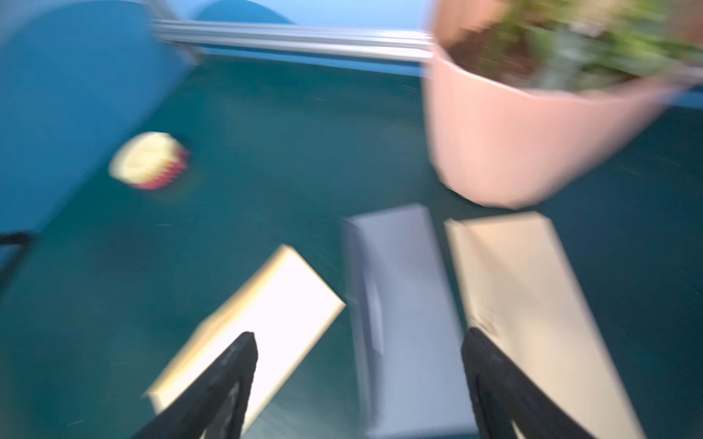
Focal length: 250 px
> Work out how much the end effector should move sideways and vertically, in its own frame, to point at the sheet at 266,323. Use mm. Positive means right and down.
[-106, 168]
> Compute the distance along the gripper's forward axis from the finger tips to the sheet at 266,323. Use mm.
148
